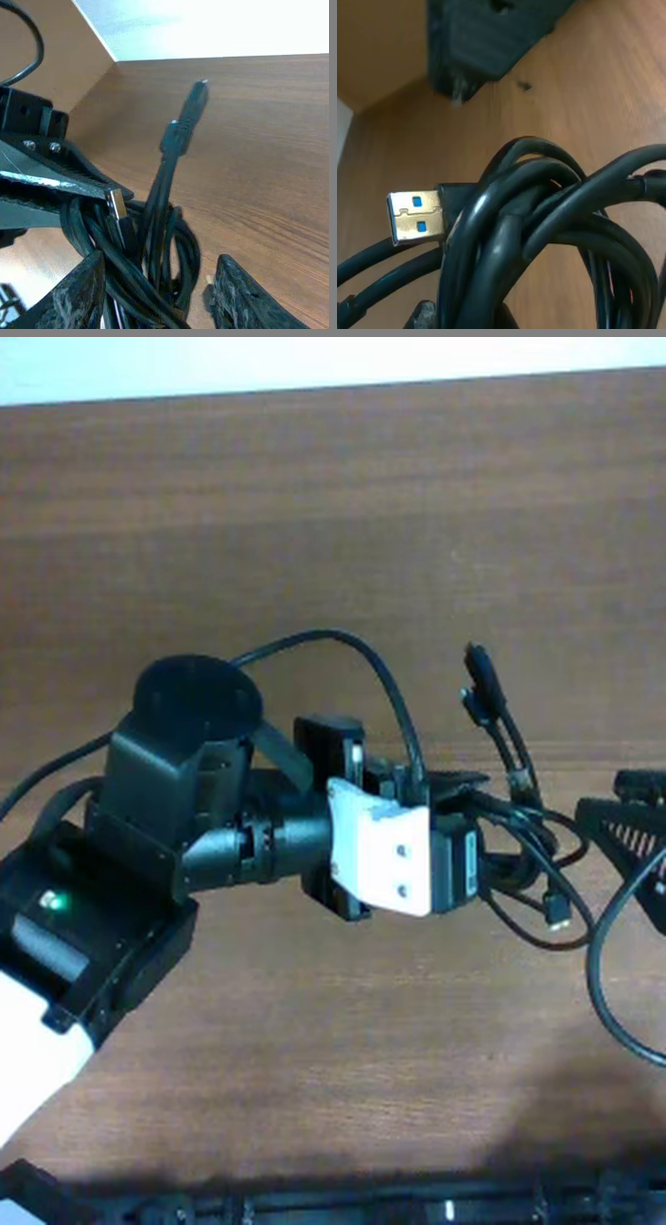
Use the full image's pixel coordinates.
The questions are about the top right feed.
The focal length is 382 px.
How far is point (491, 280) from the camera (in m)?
0.076
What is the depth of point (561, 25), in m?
0.713
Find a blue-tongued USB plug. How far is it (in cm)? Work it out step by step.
Pixel: (414, 216)
Endpoints: (390, 220), (442, 212)
Apparent size = sqrt((442 - 390)**2 + (220 - 212)**2) = 53 px
Real size ~ 1.3 cm
Distance = focal length * real size / apparent size = 382 * 1.3 / 53 = 9.4 cm
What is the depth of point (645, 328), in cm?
12.4
